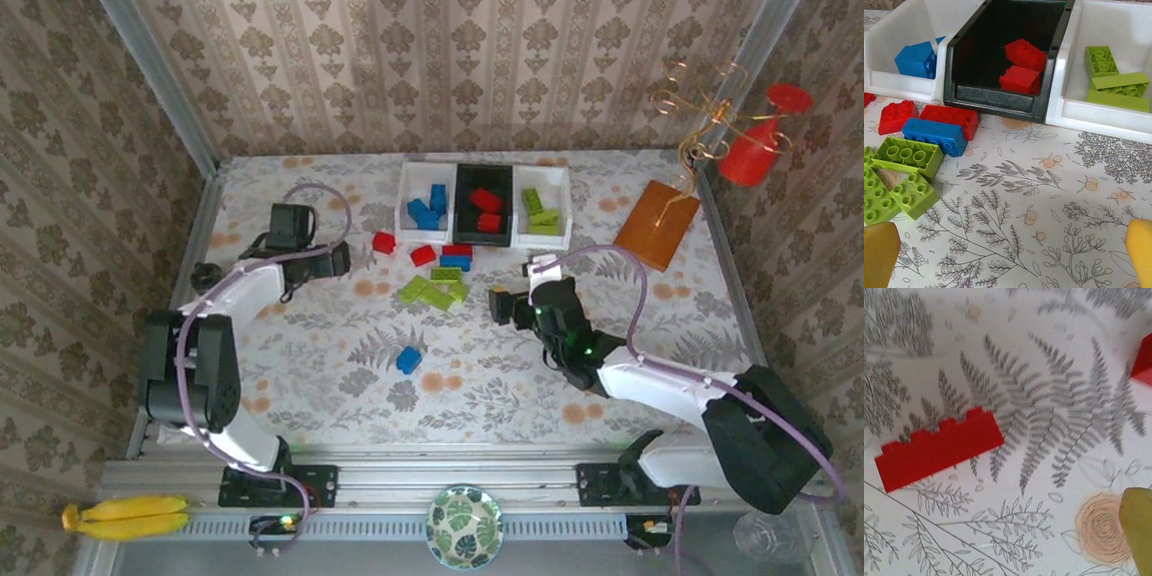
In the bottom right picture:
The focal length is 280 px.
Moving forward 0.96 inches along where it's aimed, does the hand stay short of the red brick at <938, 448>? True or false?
True.
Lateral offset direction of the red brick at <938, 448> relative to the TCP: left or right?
Left.
